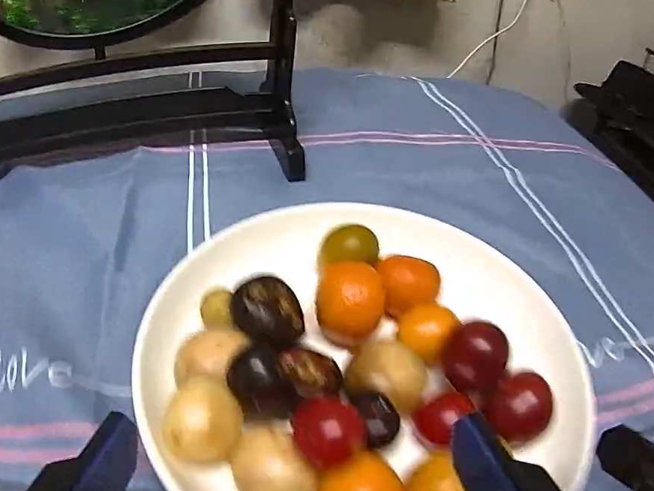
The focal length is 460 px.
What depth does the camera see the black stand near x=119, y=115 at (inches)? 15.6 inches
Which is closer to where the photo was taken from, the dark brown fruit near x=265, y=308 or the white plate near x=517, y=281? The dark brown fruit
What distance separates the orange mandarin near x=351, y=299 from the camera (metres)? 0.247 metres
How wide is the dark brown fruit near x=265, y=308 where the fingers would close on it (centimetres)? 4.3 centimetres
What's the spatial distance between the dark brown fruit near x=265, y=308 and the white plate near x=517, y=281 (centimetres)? 17.1 centimetres
